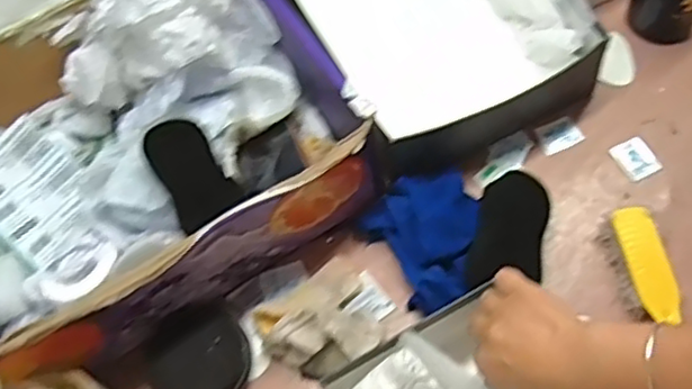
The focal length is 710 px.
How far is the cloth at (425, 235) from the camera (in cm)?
69.7
